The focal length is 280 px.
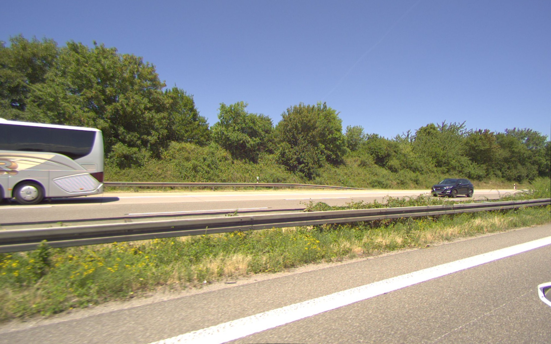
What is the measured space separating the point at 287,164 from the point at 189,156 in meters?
11.4

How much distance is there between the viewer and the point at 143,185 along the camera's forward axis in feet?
48.3

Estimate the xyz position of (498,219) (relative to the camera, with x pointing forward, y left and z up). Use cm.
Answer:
(915, -716, -142)

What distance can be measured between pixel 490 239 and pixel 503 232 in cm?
138

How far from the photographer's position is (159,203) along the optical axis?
13.4 meters

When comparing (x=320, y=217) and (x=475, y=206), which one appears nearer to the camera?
(x=320, y=217)

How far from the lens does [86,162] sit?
528 inches

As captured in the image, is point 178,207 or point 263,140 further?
point 263,140

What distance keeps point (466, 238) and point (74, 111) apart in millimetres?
28464

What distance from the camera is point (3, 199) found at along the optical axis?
43.8ft

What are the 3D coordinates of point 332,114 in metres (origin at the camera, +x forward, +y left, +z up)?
(38.47, -7.49, 7.80)

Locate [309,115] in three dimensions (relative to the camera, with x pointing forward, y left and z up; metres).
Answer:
(34.41, -3.85, 6.81)

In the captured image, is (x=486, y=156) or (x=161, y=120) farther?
(x=486, y=156)

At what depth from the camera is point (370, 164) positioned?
41.9 m

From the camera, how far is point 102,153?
1379 centimetres

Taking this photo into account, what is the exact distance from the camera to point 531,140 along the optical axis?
246ft

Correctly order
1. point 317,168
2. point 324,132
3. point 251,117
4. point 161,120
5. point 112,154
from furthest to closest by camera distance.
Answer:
1. point 324,132
2. point 317,168
3. point 251,117
4. point 161,120
5. point 112,154

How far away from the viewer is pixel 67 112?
73.7 feet

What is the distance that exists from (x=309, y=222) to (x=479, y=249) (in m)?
3.53

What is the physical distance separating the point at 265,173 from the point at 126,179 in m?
17.0

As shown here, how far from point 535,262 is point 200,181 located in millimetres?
21341

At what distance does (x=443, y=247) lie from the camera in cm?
594

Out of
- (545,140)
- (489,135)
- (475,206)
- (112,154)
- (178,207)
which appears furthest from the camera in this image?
(545,140)
